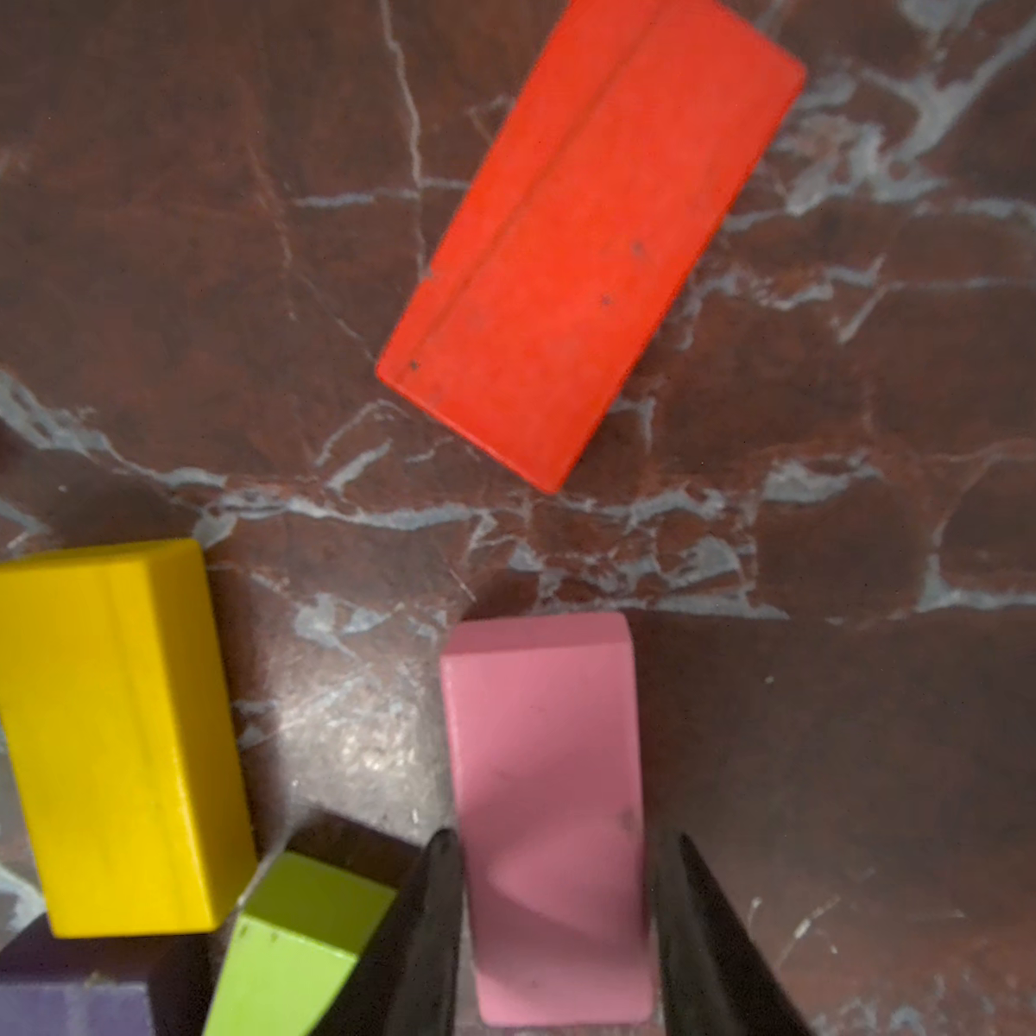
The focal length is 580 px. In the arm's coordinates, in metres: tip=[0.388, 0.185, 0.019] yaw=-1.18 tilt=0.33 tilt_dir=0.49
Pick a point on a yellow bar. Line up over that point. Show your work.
Yellow bar: pixel (99, 631)
Where the gripper would land: (557, 853)
Error right in the image ~ -0.069 m
Error up in the image ~ 0.035 m
Image right, in the arm's axes = (cos(yaw), sin(yaw)) = (cos(-1.18), sin(-1.18)) = (0.381, -0.925)
Image up, in the arm's axes = (-sin(yaw), cos(yaw)) = (0.925, 0.381)
Move = error right * image right + error up * image up = -0.069 * (0.381, -0.925) + 0.035 * (0.925, 0.381) = (0.006, 0.077) m
Goal = tip + move = (0.388, 0.185) + (0.006, 0.077) = (0.394, 0.262) m
Length of the move = sqrt(0.006**2 + 0.077**2) = 0.077 m
Lined up already (within 0.02 m)? 0.077 >= 0.02, so no
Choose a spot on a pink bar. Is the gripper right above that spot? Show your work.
Pink bar: pixel (536, 678)
Where the gripper would land: (557, 853)
Error right in the image ~ -0.003 m
Error up in the image ~ 0.029 m
Image right, in the arm's axes = (cos(yaw), sin(yaw)) = (cos(-1.18), sin(-1.18)) = (0.381, -0.925)
Image up, in the arm's axes = (-sin(yaw), cos(yaw)) = (0.925, 0.381)
Move = error right * image right + error up * image up = -0.003 * (0.381, -0.925) + 0.029 * (0.925, 0.381) = (0.026, 0.014) m
Goal = tip + move = (0.388, 0.185) + (0.026, 0.014) = (0.414, 0.199) m
Length of the move = sqrt(0.026**2 + 0.014**2) = 0.030 m
Lined up (within 0.02 m)? 0.030 >= 0.02, so no
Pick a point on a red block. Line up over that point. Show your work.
Red block: pixel (657, 95)
Where the gripper would land: (557, 853)
Error right in the image ~ 0.012 m
Error up in the image ~ 0.103 m
Image right, in the arm's axes = (cos(yaw), sin(yaw)) = (cos(-1.18), sin(-1.18)) = (0.381, -0.925)
Image up, in the arm's axes = (-sin(yaw), cos(yaw)) = (0.925, 0.381)
Move = error right * image right + error up * image up = 0.012 * (0.381, -0.925) + 0.103 * (0.925, 0.381) = (0.100, 0.028) m
Goal = tip + move = (0.388, 0.185) + (0.100, 0.028) = (0.488, 0.213) m
Length of the move = sqrt(0.100**2 + 0.028**2) = 0.104 m
Lined up already (within 0.02 m)? 0.104 >= 0.02, so no
